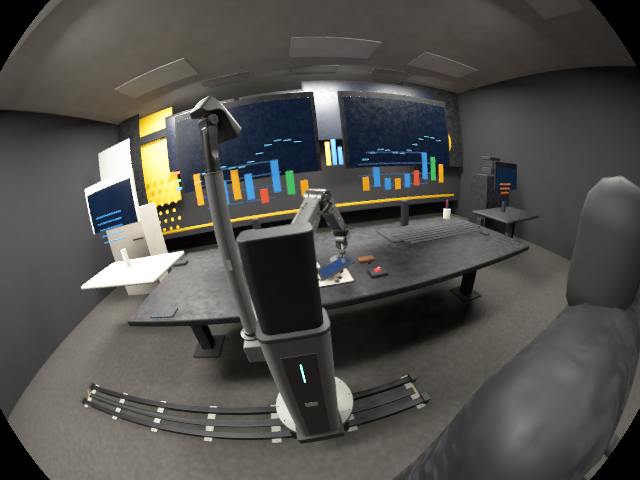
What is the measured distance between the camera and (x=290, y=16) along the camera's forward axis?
152.8 cm

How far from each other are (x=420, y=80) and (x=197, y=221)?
5738mm

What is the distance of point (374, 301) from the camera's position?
2.245 meters

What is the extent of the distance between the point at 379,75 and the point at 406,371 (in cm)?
487.8

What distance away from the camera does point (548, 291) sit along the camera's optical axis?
159.5 cm

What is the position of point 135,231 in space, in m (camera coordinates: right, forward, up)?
(-2.683, 2.370, 0.124)

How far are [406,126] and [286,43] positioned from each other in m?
2.143

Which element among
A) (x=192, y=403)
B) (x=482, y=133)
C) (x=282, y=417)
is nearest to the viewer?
(x=282, y=417)

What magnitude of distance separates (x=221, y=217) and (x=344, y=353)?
1.523 m

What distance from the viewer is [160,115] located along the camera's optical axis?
3.117 m

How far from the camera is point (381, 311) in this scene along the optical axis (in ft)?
6.777

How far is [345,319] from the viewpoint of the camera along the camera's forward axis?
2024 millimetres

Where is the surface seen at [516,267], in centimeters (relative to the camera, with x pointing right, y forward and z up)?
(291.8, 228.7, -40.8)

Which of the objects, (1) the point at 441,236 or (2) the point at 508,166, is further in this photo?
(2) the point at 508,166

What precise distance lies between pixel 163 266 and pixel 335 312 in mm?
1768

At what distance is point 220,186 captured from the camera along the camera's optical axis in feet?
1.712

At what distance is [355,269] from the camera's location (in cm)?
136.3

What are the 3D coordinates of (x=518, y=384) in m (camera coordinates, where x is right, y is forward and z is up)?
(0.118, 0.069, -0.086)

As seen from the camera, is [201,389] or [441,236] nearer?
[201,389]

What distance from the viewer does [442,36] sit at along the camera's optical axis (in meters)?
1.721

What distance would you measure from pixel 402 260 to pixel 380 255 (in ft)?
0.575

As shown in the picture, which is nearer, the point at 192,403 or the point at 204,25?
the point at 192,403

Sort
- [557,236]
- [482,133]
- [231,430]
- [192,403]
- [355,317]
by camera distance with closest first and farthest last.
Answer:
[231,430]
[192,403]
[355,317]
[557,236]
[482,133]
